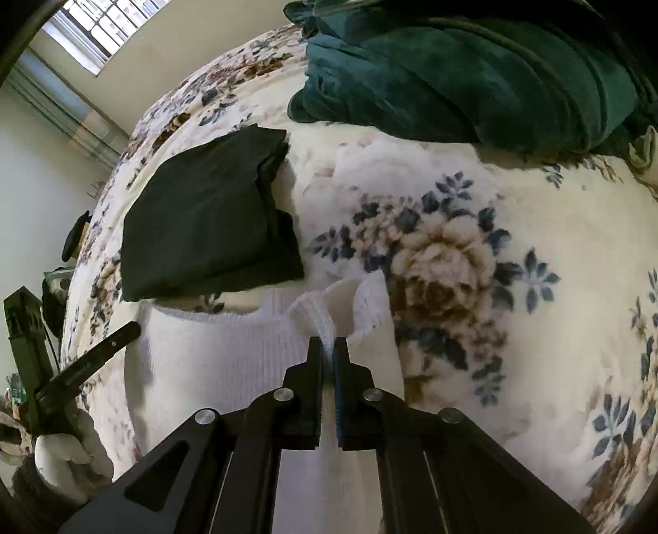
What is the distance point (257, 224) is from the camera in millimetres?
203

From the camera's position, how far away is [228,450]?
65 mm

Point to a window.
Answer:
(103,29)

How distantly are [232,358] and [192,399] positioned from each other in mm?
62

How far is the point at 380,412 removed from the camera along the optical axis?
0.07 metres

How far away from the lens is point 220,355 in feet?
0.61

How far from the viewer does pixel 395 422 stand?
0.220 ft

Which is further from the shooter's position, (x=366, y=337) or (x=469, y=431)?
(x=366, y=337)

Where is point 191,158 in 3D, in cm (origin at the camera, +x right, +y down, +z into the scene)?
(-19.2, -17.3, 29.2)

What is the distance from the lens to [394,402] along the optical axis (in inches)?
3.05

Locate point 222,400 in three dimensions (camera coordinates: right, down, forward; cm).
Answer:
(-8.2, 9.5, 17.1)

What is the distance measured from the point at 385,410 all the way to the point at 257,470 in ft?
0.15

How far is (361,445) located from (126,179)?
75.7 centimetres

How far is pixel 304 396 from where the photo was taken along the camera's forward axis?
3.40 inches

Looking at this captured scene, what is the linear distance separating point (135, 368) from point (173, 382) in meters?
0.08

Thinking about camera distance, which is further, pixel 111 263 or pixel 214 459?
pixel 111 263

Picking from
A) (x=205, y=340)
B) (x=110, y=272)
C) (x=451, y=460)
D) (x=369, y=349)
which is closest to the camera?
(x=451, y=460)

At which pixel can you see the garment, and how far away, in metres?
(214,353), 0.189 metres

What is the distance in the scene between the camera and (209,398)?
17.6 centimetres

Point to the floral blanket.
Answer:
[472,255]
